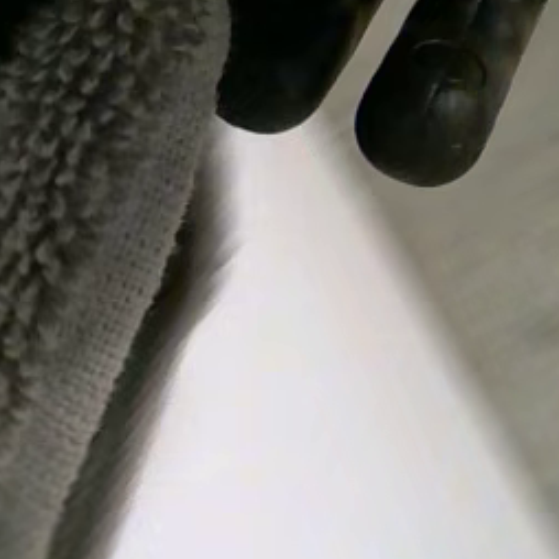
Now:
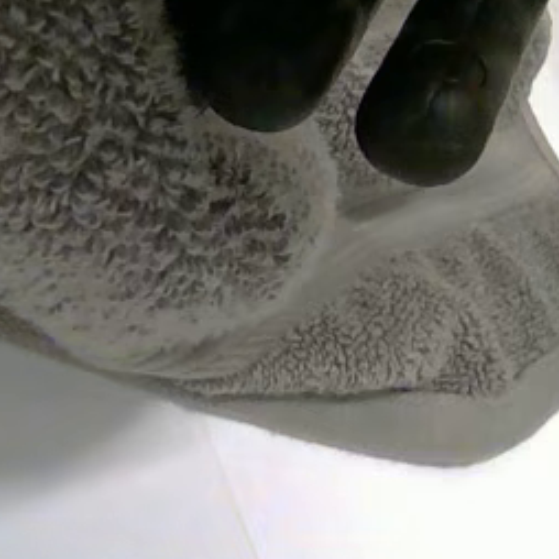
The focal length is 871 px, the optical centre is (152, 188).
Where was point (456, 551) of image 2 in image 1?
out of view
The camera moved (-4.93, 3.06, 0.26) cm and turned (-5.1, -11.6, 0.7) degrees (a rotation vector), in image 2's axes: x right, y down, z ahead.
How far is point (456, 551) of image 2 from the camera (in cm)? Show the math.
Same point in image 1: out of view, so can't triangulate
Depth ≈ 22.7 cm
